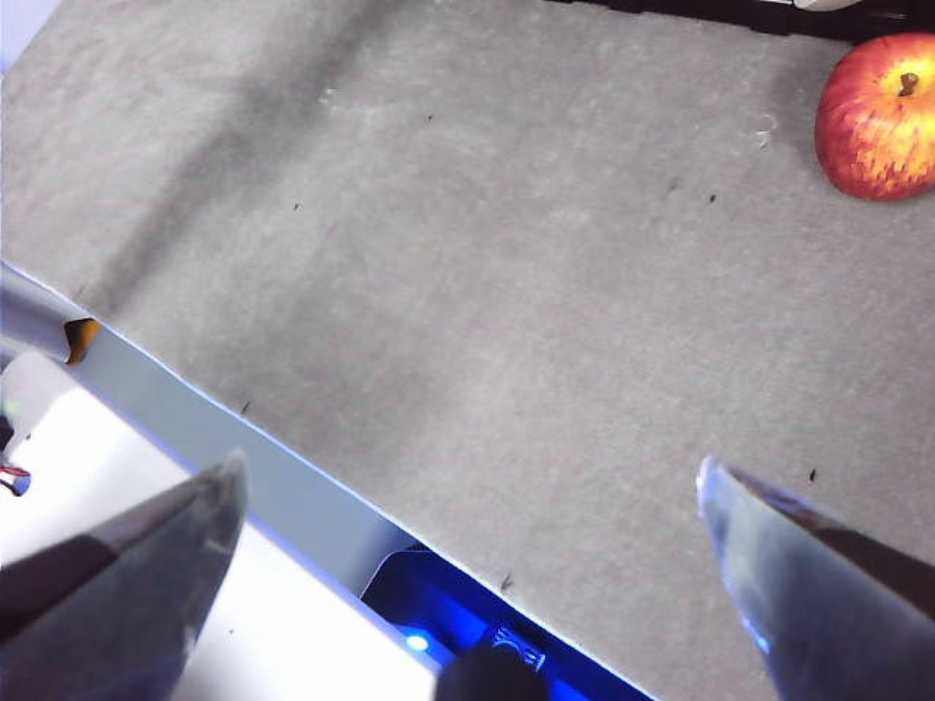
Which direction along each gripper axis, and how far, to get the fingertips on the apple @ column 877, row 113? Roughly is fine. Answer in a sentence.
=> The gripper should go 0.19 meters right, 0.06 meters up and 0.21 meters forward.
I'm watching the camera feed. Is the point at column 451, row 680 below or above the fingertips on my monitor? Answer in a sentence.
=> In the picture, the point at column 451, row 680 is below the fingertips.
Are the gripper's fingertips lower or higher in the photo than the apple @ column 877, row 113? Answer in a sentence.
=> In the photo, the gripper's fingertips appear lower than the apple @ column 877, row 113.
